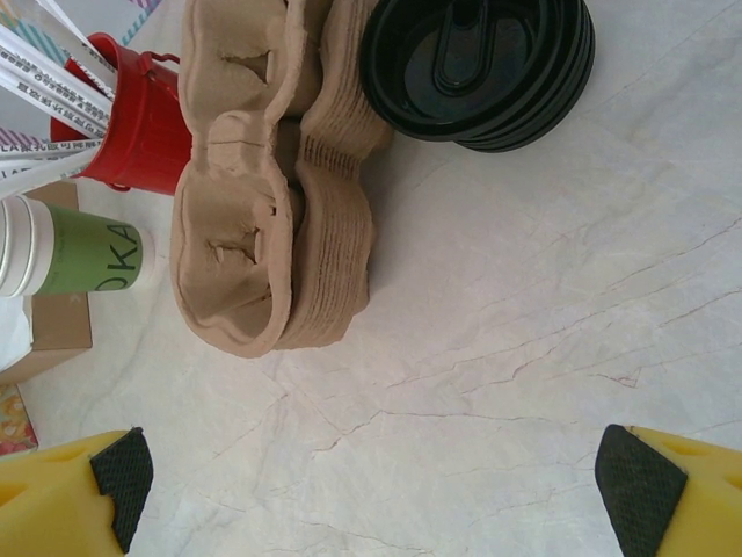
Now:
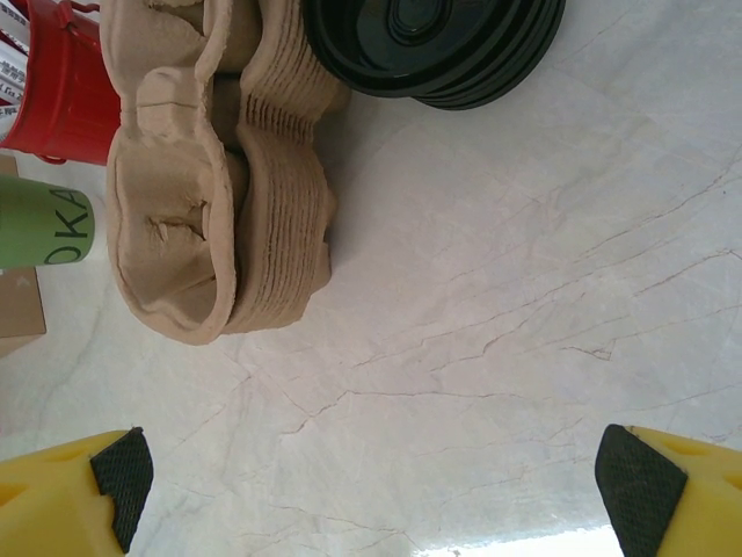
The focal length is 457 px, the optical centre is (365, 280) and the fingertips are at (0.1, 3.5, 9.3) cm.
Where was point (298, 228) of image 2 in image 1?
[345, 254]
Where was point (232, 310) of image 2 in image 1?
[285, 326]
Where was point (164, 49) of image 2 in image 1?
[230, 94]
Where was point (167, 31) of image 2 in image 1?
[235, 79]
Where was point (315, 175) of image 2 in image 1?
[362, 207]
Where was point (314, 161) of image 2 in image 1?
[360, 195]
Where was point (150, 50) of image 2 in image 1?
[219, 95]
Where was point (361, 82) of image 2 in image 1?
[409, 127]
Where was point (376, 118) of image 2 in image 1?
[415, 158]
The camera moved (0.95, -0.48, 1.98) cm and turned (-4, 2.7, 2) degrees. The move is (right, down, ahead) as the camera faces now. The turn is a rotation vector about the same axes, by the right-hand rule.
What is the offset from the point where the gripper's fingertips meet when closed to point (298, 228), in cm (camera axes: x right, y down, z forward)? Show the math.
In image 1: (345, 254)
Lens distortion: small
Corrected for the turn = (345, 254) rotated by (4, -2.7, -2) degrees = (322, 223)
Parallax in x = 322 - 298 = 24 px
Pixels from centre = 322 - 365 = -43 px
Depth = (focal length × move right - pixels from centre × move ahead) / parallax = (457 × 0.95 - (-43) × 1.98) / 24 = (434.15 - (-85.14)) / 24 = 519.29 / 24 = 21.6 cm
Right of the camera = (x - centre x) × depth / focal length = (298 - 365) × 21.6 / 457 = -3.2 cm
Down from the camera = (y - centre y) × depth / focal length = (228 - 280) × 21.6 / 457 = -2.5 cm
From the fingertips = (right, down, depth) - fingertips = (-3.2, -2.5, 21.6) - (0.1, 3.5, 9.3) = (-3.3, -6.0, 12.3) cm
Is that point where the fingertips would close? no
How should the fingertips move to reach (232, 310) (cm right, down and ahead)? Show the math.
In image 1: (285, 326)
Lens distortion: small
Corrected for the turn = (285, 326) rotated by (4, -2.7, -2) degrees = (264, 297)
Parallax in x = 264 - 232 = 32 px
Pixels from centre = 264 - 365 = -101 px
Depth = (focal length × move right - pixels from centre × move ahead) / parallax = (457 × 0.95 - (-101) × 1.98) / 32 = (434.15 - (-199.98)) / 32 = 634.13 / 32 = 19.8 cm
Right of the camera = (x - centre x) × depth / focal length = (232 - 365) × 19.8 / 457 = -5.8 cm
Down from the camera = (y - centre y) × depth / focal length = (310 - 280) × 19.8 / 457 = 1.3 cm
From the fingertips = (right, down, depth) - fingertips = (-5.8, 1.3, 19.8) - (0.1, 3.5, 9.3) = (-5.9, -2.2, 10.5) cm
Is that point where the fingertips would close? no
